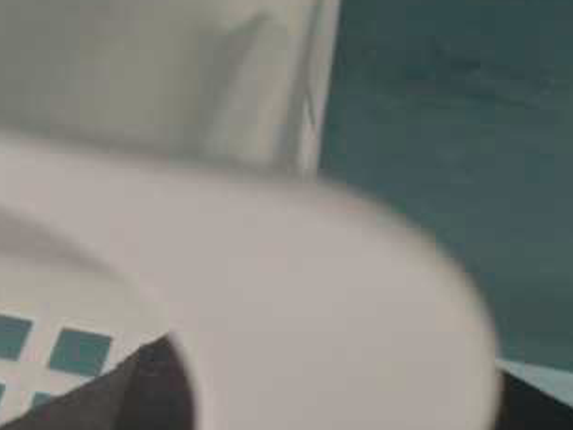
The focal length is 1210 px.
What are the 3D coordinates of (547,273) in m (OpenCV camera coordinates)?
(0.048, 0.011, 0.218)

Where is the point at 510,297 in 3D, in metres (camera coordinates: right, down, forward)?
(0.042, 0.015, 0.222)

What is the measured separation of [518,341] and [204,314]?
158mm

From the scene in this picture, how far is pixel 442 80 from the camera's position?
20.3 cm

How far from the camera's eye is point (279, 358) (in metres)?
0.079

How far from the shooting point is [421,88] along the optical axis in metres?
0.204

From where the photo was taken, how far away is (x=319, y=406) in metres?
0.081

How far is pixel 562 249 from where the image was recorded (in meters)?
0.215

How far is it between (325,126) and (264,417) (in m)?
0.133

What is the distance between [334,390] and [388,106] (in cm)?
13.1

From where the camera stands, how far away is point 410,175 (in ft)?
0.698

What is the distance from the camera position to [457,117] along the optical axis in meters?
0.206

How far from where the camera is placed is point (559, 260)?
0.710 feet

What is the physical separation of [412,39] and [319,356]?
12.8 centimetres

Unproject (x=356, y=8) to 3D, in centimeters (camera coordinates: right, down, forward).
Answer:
(1.1, -3.4, 19.9)

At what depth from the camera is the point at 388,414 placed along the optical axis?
0.265 feet
